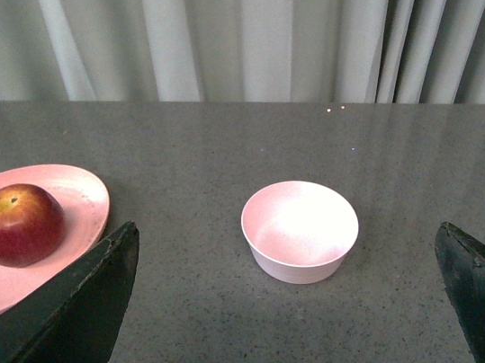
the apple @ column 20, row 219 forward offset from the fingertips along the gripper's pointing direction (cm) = 19.7
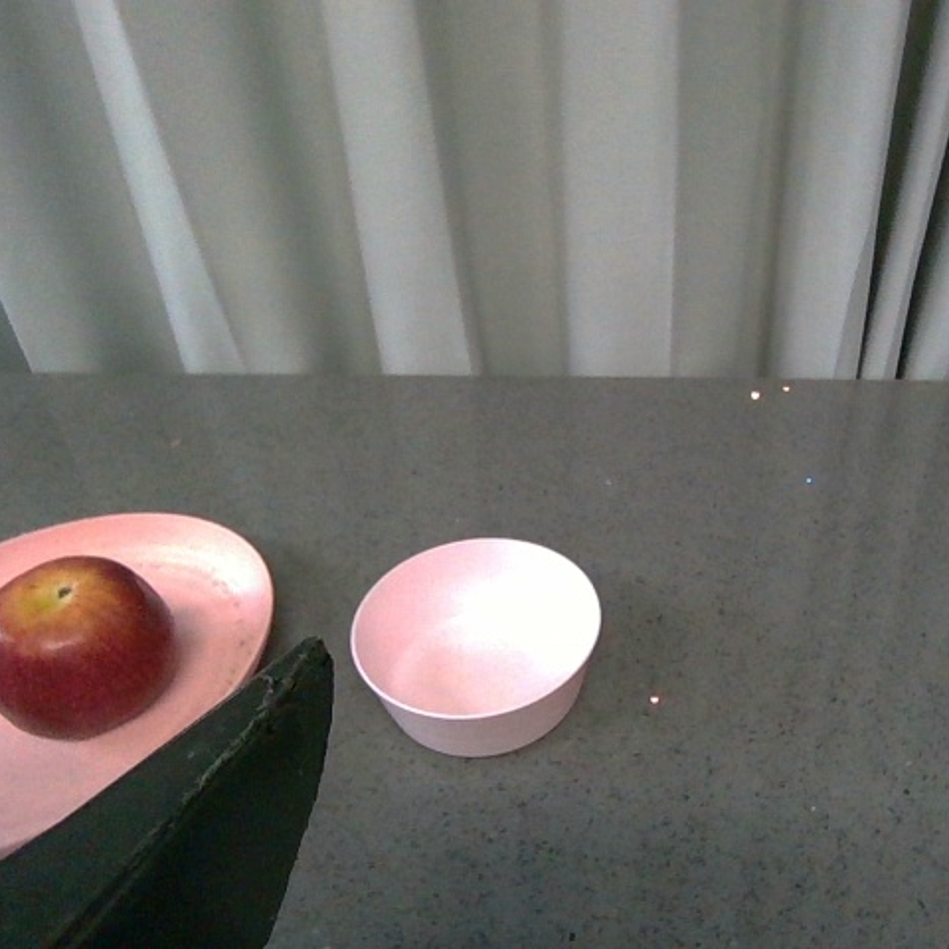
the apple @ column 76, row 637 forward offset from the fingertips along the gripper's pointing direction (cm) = 19.6
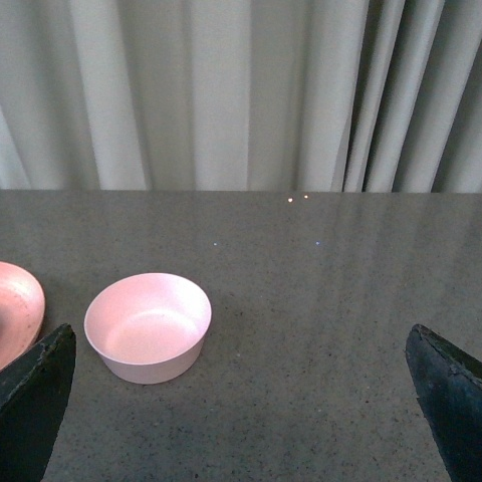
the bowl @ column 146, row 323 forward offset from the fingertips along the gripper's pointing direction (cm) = 25.6
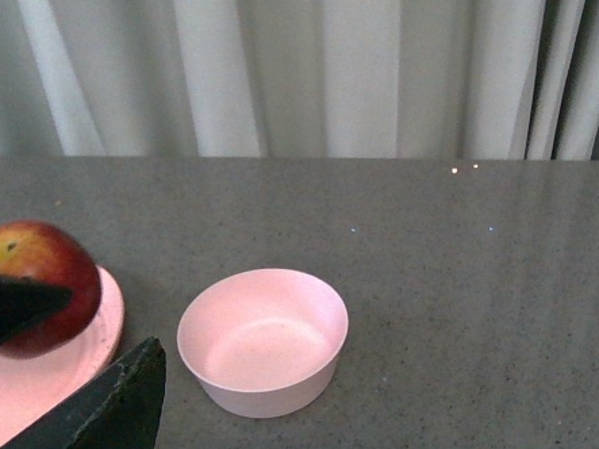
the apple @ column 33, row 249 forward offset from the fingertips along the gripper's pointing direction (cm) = 18.1
